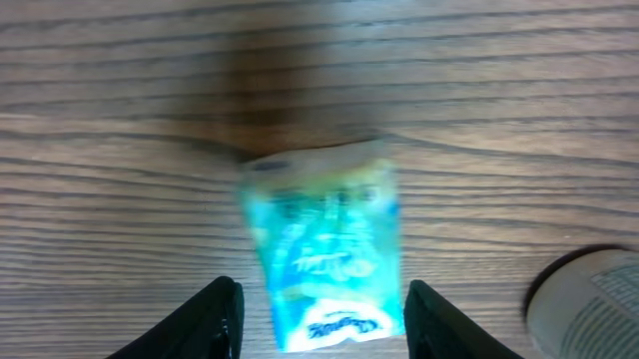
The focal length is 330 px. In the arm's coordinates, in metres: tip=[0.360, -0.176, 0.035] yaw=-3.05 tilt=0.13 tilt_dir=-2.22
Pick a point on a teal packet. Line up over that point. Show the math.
Teal packet: pixel (318, 192)
Where the gripper would land: (314, 265)
Error right in the picture ≈ 0.001 m
Error up in the picture ≈ 0.025 m
Picture right, in the arm's axes = (cos(yaw), sin(yaw)) = (cos(-3.05), sin(-3.05)) = (-0.996, -0.091)
Picture up, in the arm's axes = (-sin(yaw), cos(yaw)) = (0.091, -0.996)
Move = error right × picture right + error up × picture up = 0.001 × (-0.996, -0.091) + 0.025 × (0.091, -0.996) = (0.001, -0.025) m
New position = tip + move = (0.360, -0.176) + (0.001, -0.025) = (0.361, -0.201) m
Length of the move = √(0.001² + (-0.025)²) = 0.025 m
Already lined up (within 0.02 m)? 0.025 ≥ 0.02, so no
